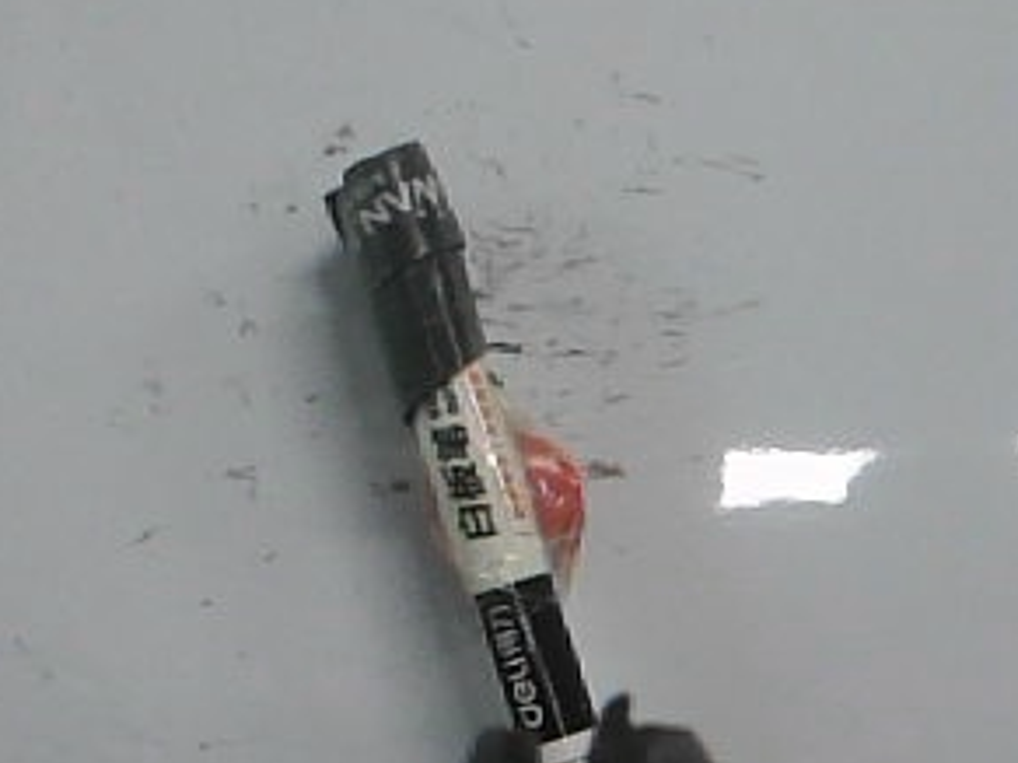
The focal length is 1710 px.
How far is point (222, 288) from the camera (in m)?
0.331
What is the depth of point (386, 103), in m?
0.334
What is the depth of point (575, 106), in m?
0.334
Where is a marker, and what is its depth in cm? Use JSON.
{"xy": [393, 215], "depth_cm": 30.2}
